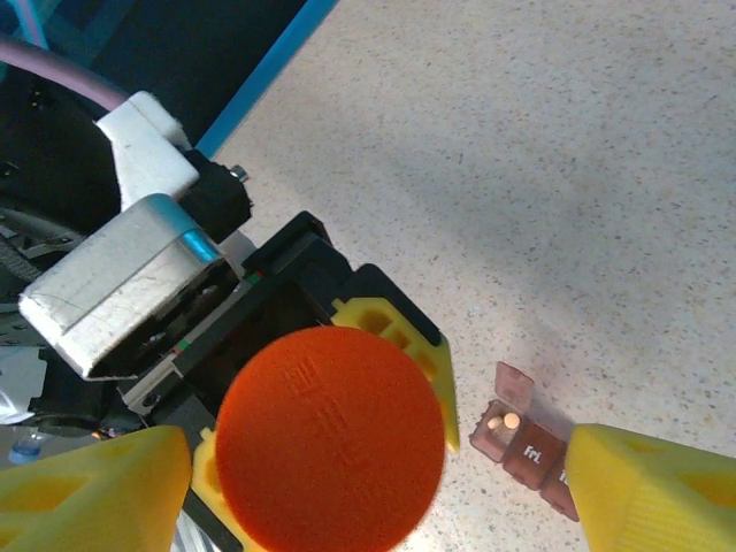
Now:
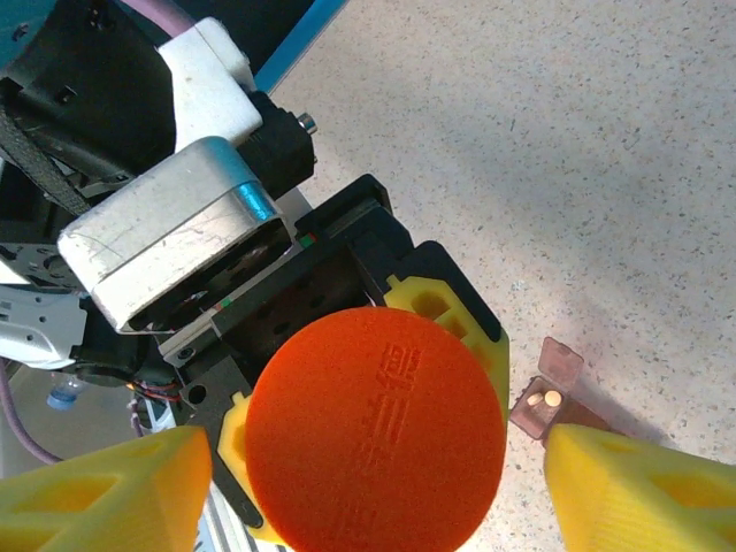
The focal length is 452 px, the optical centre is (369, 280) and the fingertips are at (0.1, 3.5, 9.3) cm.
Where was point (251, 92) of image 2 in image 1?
[186, 151]
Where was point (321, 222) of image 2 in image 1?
[266, 259]
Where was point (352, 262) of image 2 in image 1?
[299, 293]
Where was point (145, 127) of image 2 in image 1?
[88, 191]
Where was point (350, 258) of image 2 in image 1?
[297, 289]
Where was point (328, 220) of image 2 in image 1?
[273, 256]
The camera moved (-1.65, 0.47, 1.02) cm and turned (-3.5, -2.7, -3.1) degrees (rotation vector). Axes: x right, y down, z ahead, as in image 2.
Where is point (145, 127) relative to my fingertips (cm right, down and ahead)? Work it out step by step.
Same point in image 1: (88, 191)
Lens distortion: small, but the point shifts too little to triangulate reliably
Estimated depth: about 16.2 cm
Right of the camera = (x - centre x) * depth / focal length = (145 - 369) * 16.2 / 452 = -8.0 cm
Down from the camera = (y - centre y) * depth / focal length = (127 - 280) * 16.2 / 452 = -5.5 cm
Offset = (right, down, depth) - fingertips = (-8.0, -5.5, 16.2) - (0.1, 3.5, 9.3) = (-8.1, -9.0, 6.9) cm
Would closing now pinch that exact spot? no
